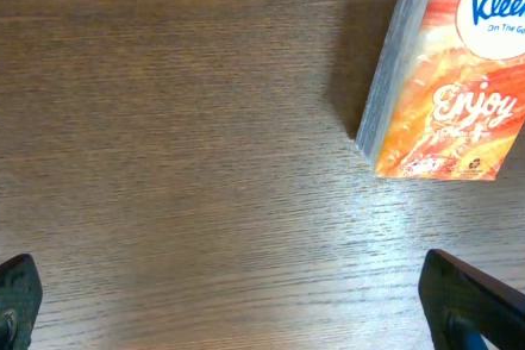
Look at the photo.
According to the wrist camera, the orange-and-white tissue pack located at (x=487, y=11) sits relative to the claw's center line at 0.055 meters up.
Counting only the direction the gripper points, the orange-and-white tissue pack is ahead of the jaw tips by 0.048 meters.
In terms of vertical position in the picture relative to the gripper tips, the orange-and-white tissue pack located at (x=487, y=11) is further up.
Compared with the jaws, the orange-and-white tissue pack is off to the right.
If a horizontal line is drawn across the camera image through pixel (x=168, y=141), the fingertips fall below it.
